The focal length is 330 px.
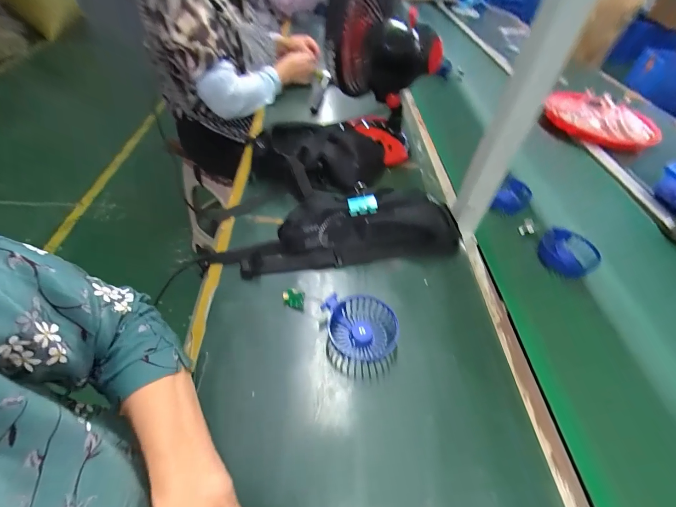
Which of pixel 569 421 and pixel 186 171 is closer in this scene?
pixel 569 421

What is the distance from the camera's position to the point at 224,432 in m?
0.386

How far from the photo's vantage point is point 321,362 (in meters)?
0.415

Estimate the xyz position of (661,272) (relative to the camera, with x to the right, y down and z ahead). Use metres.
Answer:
(0.568, 0.033, 0.575)

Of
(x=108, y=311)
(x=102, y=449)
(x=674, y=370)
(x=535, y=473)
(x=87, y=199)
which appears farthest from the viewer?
(x=87, y=199)

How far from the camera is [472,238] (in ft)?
1.869

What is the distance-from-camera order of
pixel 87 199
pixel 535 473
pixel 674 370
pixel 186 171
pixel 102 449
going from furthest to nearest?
pixel 87 199 > pixel 186 171 > pixel 674 370 > pixel 535 473 > pixel 102 449

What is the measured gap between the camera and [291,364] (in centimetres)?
41.4

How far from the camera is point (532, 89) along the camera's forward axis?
39.0 cm

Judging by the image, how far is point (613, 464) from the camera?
0.606 m

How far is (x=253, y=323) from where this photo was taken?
44.6 centimetres

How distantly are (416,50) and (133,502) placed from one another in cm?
68.7

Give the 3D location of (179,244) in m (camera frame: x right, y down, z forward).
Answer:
(-0.727, -0.039, 1.504)

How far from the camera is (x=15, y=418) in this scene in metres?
0.192

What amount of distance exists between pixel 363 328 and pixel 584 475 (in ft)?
1.867

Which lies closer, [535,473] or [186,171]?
[535,473]

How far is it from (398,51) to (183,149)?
2.468 feet

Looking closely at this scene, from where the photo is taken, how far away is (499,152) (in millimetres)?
464

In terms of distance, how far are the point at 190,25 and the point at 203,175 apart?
1.433 ft

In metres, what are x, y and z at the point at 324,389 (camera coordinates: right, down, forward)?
(-0.016, 0.162, 0.389)

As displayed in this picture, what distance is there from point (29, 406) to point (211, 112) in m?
0.840

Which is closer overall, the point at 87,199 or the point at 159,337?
the point at 159,337

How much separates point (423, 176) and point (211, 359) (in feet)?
1.844
